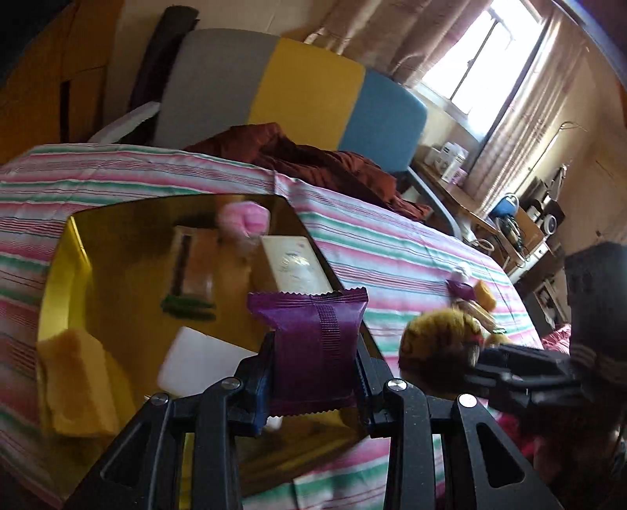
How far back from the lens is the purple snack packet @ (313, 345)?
I'd say 9.4 cm.

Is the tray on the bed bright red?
No, it's gold.

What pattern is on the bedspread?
Multicoloured stripes.

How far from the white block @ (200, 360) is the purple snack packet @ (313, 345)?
It comes to 11.8 cm.

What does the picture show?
A black gripper holds a small wrapped packet over a shiny tray of assorted items on a bed in a room with a curtained window.

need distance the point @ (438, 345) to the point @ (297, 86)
Just about 96.7 cm.

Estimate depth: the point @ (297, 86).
70.9 cm from the camera.

